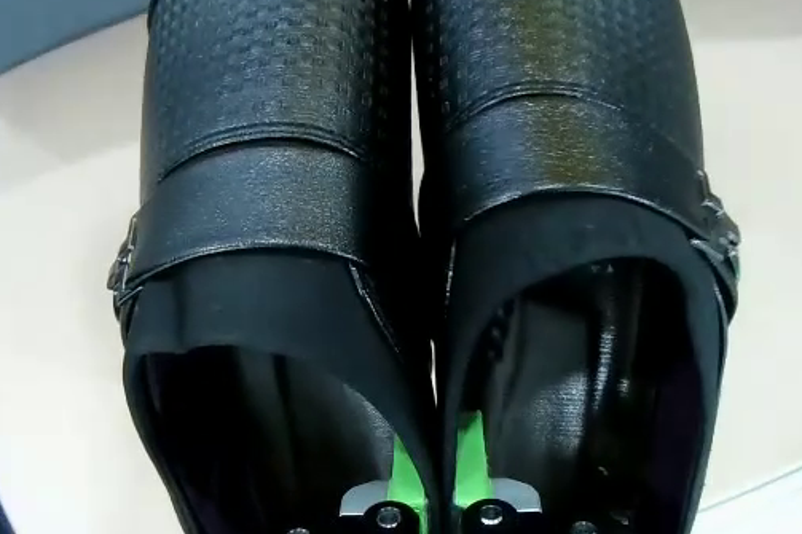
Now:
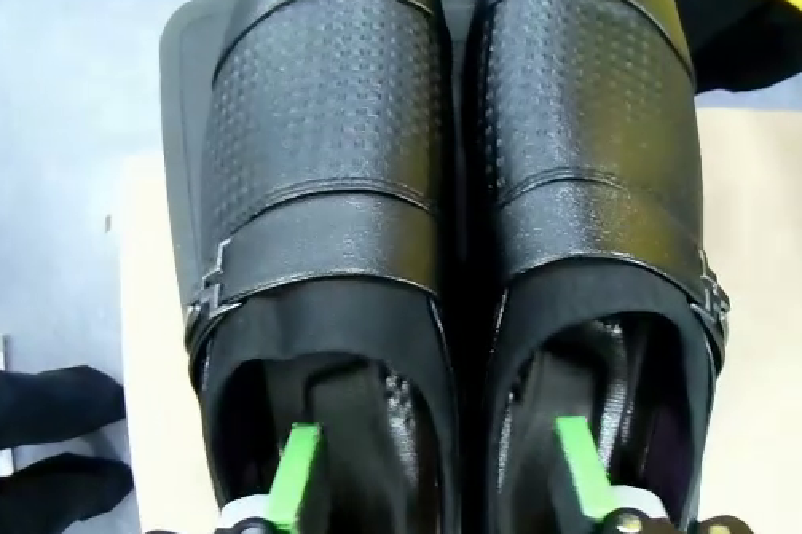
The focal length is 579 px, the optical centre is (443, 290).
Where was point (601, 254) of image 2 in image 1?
moved
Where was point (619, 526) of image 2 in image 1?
on the gripper
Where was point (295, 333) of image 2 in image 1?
moved
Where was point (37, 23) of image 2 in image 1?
out of view
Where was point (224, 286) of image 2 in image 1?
moved
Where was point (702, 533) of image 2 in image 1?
on the gripper
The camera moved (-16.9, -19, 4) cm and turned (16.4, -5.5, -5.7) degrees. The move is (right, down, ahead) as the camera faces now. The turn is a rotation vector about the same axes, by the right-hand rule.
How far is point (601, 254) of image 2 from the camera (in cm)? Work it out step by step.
In image 1: it moved, so can't triangulate
Depth ≈ 12.4 cm
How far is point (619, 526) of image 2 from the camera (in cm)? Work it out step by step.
In image 1: it moves with the camera, so can't triangulate
Depth ≈ 9.8 cm
